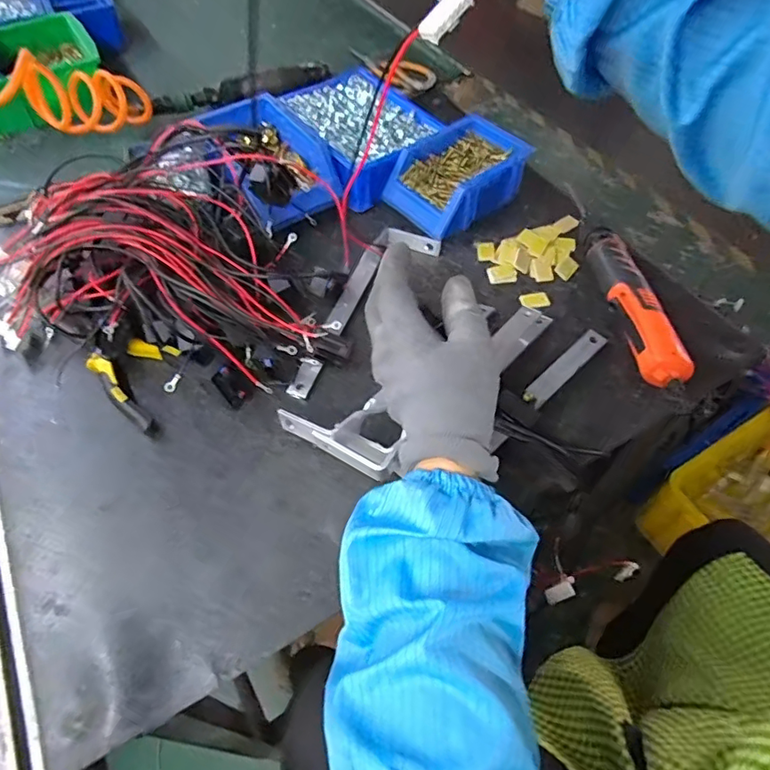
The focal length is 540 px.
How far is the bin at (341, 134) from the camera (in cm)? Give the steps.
Edge pixels: (298, 90), (373, 206)
Actual size across the view ≈ 18.3 cm
Size in pixels = √((373 − 298)² + (206 − 90)²) = 138 px
Distance = focal length × actual size / size in pixels = 540 × 18.3 / 138 = 71.6 cm
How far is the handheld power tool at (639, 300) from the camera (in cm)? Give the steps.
Edge pixels: (592, 232), (674, 383)
Actual size across the view ≈ 17.8 cm
Size in pixels = √((674 − 592)² + (383 − 232)²) = 172 px
Distance = focal length × actual size / size in pixels = 540 × 17.8 / 172 = 55.9 cm
